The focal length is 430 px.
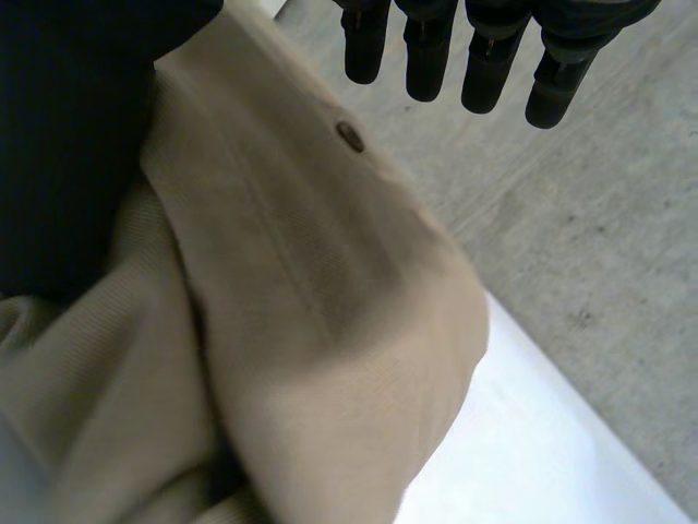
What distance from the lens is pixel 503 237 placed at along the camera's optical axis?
63.5cm

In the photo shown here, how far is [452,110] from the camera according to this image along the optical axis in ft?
2.239

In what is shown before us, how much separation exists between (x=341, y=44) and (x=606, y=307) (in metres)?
0.622

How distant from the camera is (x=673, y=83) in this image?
1.791 feet

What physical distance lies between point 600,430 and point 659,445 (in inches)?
4.24

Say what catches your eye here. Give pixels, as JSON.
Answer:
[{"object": "small button", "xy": [350, 137]}]

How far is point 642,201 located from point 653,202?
0.012 meters

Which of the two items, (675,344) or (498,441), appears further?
(675,344)

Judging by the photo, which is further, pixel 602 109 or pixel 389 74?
pixel 389 74

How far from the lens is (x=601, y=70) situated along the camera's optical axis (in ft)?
1.920

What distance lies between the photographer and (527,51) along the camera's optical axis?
2.076 ft

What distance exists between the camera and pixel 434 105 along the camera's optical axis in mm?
698

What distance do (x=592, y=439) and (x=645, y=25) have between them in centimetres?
53.0

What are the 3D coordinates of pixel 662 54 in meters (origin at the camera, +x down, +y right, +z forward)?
(-0.266, 0.412, 0.554)

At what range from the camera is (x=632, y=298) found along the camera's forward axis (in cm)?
55.4

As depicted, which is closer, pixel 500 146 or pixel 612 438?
pixel 612 438

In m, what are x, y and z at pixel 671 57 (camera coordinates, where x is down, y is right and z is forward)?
(-0.259, 0.420, 0.549)

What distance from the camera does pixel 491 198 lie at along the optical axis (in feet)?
2.123
